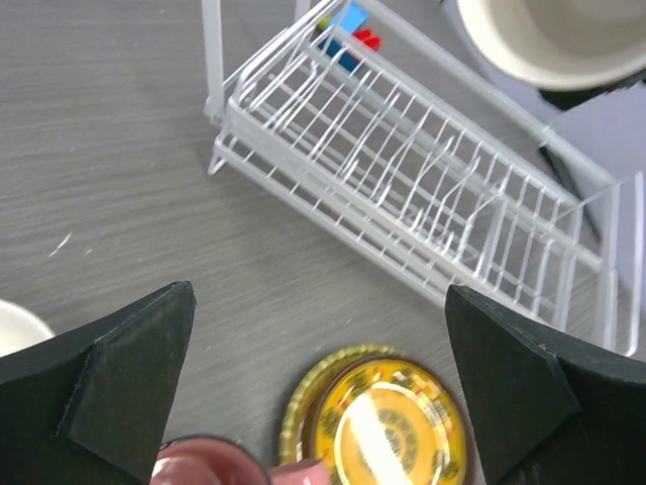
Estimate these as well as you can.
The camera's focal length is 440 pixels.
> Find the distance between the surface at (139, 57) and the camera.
469 mm
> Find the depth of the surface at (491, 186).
505 mm
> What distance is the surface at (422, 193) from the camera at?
541 mm
